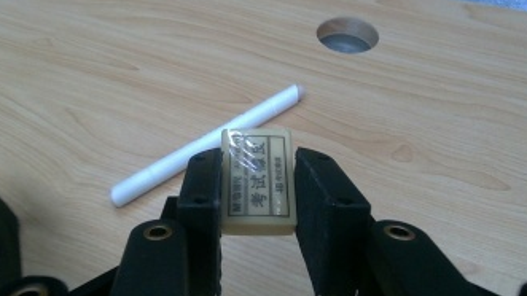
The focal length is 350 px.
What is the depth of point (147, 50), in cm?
29.1
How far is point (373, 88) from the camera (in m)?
0.25
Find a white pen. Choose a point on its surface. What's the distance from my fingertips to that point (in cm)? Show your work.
Where the fingertips would meet: at (251, 183), depth: about 11.2 cm
White pen: at (126, 191), depth: about 19.9 cm
Ahead = object depth - fingertip depth = 19.9 - 11.2 = 8.7 cm
Right of the fingertips: about -6.5 cm
Down from the fingertips: about 1.0 cm
Total distance = sqrt(ahead^2 + right^2 + down^2) = sqrt(8.7^2 + (-6.5)^2 + 1.0^2) = 10.9 cm
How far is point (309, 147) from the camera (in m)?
0.22
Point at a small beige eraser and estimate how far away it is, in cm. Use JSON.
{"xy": [258, 212], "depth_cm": 8.8}
